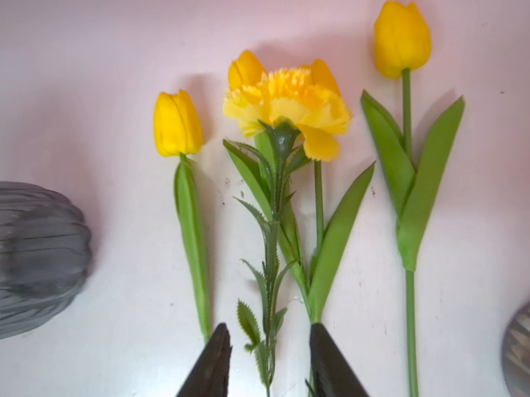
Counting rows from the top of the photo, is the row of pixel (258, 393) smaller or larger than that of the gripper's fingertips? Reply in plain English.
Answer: The row number is larger for pixel (258, 393).
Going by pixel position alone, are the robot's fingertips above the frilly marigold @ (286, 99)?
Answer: No.
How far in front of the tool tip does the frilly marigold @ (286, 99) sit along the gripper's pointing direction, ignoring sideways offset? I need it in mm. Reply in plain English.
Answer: Along where the gripper points, the separation between its tips and the frilly marigold @ (286, 99) is 69 mm.
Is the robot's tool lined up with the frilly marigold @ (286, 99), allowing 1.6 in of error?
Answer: No.
